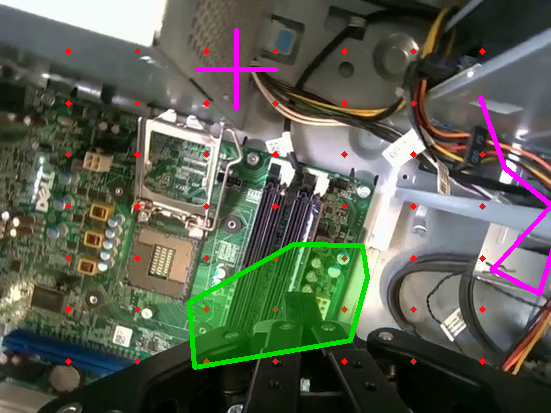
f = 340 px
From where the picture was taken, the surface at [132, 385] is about 82 millimeters away.
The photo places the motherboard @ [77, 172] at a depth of 212 millimeters.
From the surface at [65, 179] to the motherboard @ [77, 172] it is 10 millimeters.
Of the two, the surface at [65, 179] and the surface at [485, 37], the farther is the surface at [65, 179].
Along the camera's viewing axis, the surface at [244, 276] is 215 millimeters out.
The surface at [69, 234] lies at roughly 218 millimeters from the camera.
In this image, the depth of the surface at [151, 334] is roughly 226 millimeters.
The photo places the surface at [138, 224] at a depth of 214 millimeters.
